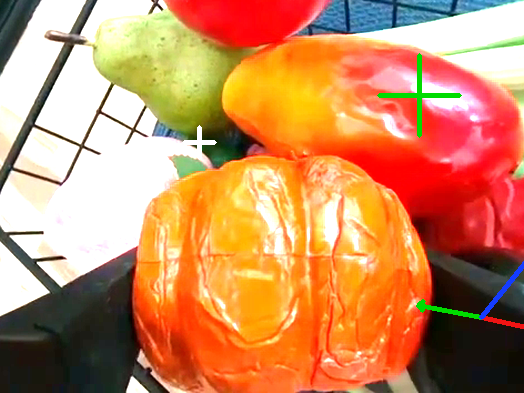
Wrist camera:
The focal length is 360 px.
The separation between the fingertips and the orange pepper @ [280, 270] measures 37 mm.
